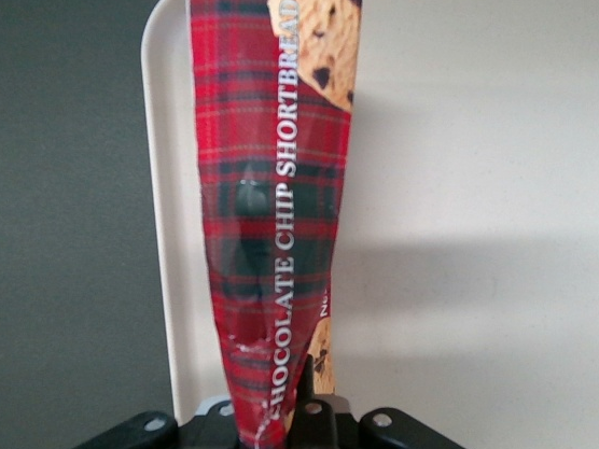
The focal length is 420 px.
Q: Depth ordering question: the box at 278,221 in front of the spot at 464,182 relative to the camera? Answer in JSON.
A: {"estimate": true}
Q: Give me the range from the camera to the spot at 311,351. Give it in mm. Answer in JSON.
A: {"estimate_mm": 144}
Q: Is the separation between the spot at 114,401 and the camera under 130mm? Answer in JSON.
A: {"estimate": false}
Q: For the spot at 242,27 and the spot at 540,158, which is farther from the camera? Answer in JSON.
A: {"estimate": "spot at 540,158"}
Q: Depth estimate for the spot at 221,124, please. Give it in mm. Answer in JSON.
A: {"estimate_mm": 76}
Q: What distance separates the spot at 579,369 from the camera, in mm? Answer in JSON.
A: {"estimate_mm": 185}
